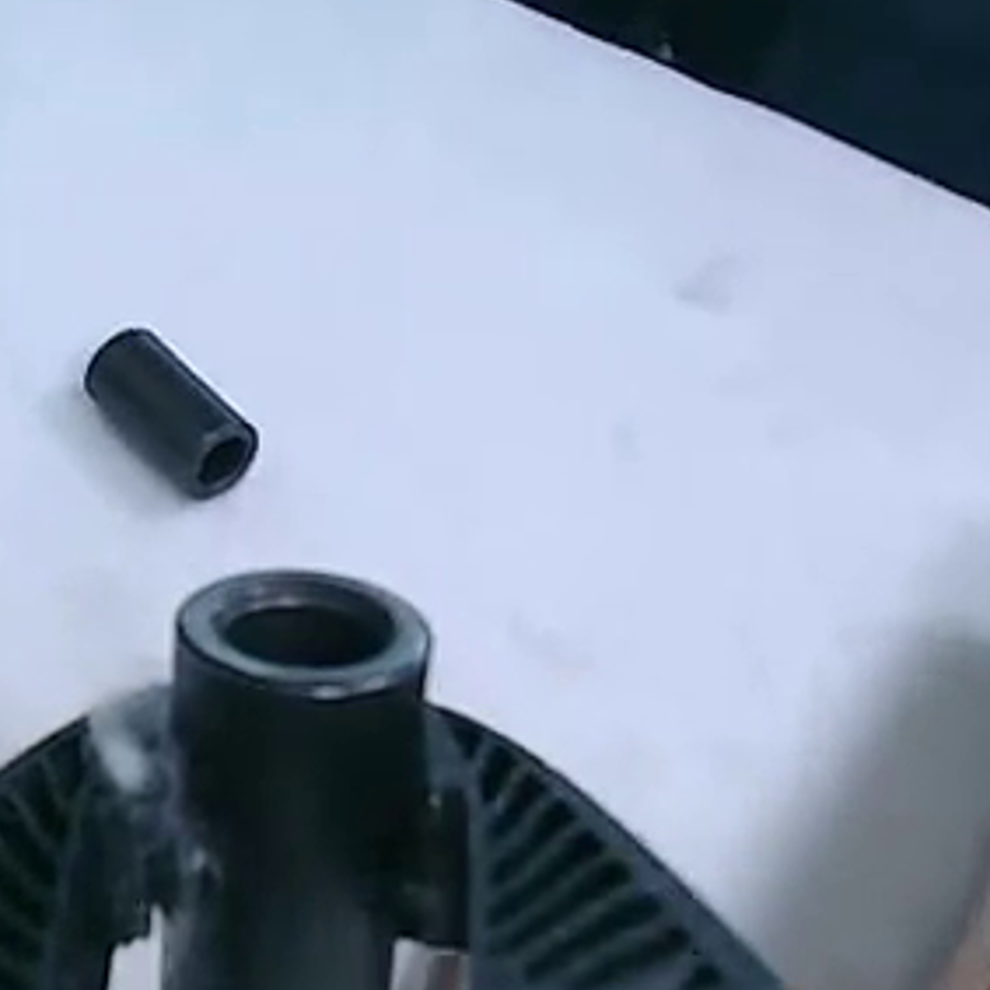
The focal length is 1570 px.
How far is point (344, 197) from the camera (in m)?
0.362
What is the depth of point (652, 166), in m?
0.389
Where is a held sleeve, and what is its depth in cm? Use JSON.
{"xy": [299, 788], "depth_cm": 11.6}
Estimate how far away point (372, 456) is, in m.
0.300
